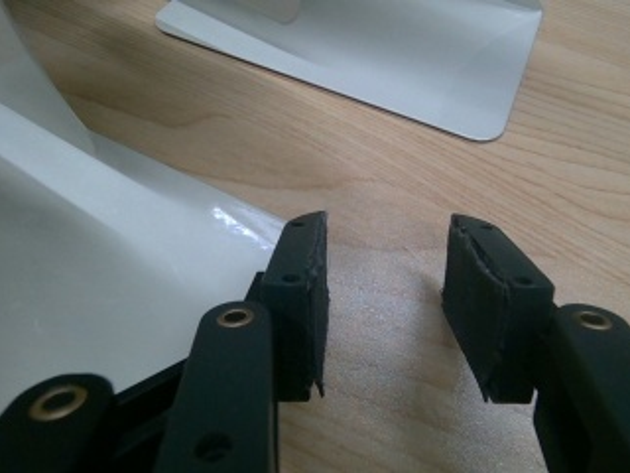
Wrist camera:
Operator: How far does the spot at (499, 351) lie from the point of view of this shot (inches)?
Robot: About 2.8 inches.
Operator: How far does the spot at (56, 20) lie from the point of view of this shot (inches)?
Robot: About 6.6 inches.
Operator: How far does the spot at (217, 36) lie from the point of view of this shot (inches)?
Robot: About 6.4 inches.
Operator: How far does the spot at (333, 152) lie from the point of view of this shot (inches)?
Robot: About 5.3 inches.
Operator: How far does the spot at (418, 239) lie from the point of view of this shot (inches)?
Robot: About 4.7 inches.
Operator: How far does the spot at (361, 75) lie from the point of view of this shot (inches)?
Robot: About 6.0 inches.
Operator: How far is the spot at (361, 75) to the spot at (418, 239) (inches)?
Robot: Approximately 2.7 inches.
